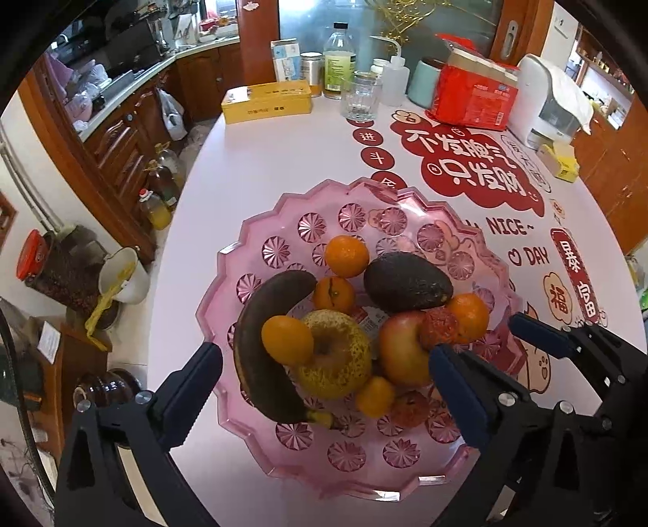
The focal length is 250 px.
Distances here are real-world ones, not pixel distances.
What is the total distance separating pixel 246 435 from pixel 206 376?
3.06 inches

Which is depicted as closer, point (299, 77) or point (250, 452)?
point (250, 452)

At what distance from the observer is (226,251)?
19.7 centimetres

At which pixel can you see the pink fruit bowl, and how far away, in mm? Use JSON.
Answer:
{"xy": [227, 410], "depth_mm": 143}

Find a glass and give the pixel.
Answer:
(361, 97)

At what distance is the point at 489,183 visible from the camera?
36.1cm

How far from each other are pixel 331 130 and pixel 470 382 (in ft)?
1.470

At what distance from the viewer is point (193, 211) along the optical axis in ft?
1.003

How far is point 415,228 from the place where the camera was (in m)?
0.243

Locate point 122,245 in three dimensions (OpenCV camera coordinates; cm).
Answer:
(-96.4, -14.1, 91.3)

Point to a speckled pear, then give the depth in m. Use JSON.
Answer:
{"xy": [336, 357], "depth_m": 0.166}

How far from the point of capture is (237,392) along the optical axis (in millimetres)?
157

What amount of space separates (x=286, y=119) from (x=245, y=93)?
0.119 meters

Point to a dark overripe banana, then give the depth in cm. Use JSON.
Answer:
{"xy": [263, 357], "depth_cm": 16.0}

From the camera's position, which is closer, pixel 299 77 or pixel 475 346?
pixel 475 346

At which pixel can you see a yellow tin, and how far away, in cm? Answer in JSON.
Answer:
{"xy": [267, 101], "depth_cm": 39.5}

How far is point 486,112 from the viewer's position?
417mm

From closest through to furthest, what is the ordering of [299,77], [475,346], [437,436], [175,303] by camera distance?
[437,436]
[475,346]
[175,303]
[299,77]

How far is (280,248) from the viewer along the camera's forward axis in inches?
8.95

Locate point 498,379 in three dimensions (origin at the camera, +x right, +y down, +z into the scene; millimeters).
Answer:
(88, 52, 93)

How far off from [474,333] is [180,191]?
5.002 ft

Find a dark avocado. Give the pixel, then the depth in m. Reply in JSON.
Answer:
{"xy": [407, 288], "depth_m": 0.196}

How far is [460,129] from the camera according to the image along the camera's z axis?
45.1cm
